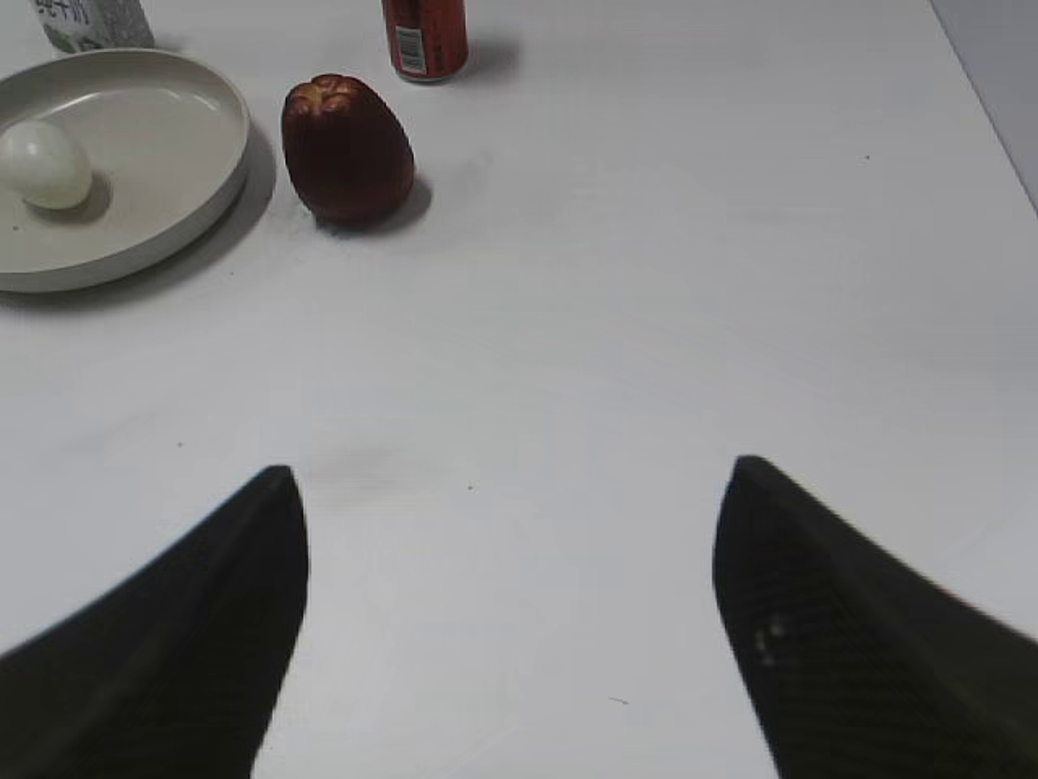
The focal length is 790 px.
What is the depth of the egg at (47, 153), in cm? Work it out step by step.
Physical size: about 4.8 cm
Edge pixels: (47, 120), (47, 208)
Size in the image = 208 - 120 = 88 px
Depth = focal length * physical size / size in the image = 790 * 4.8 / 88 = 43.1 cm
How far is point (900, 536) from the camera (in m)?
0.31
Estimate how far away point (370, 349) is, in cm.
39.7
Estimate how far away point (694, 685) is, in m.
0.29
